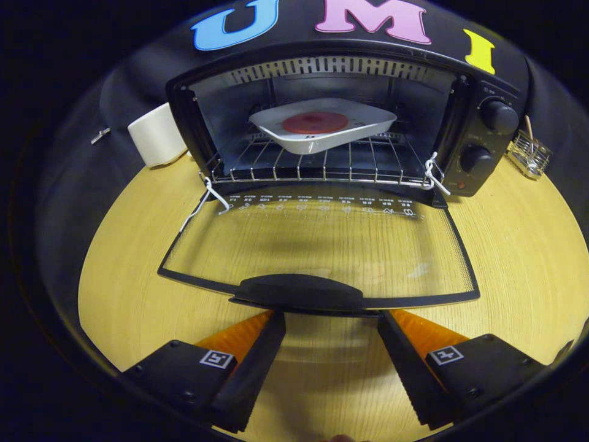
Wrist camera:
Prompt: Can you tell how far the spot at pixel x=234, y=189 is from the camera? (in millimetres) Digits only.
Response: 229

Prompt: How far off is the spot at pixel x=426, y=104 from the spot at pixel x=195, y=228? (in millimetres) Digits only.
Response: 327

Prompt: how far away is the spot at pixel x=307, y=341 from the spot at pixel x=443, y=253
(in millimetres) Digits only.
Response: 165

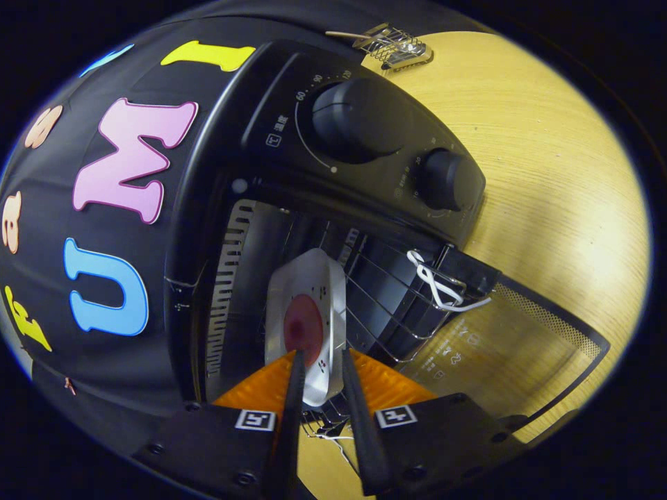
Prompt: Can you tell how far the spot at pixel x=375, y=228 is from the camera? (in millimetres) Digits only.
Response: 103

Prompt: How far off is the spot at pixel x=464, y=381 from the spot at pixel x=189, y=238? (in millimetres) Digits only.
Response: 215

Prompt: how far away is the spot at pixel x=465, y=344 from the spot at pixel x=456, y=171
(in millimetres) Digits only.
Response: 149

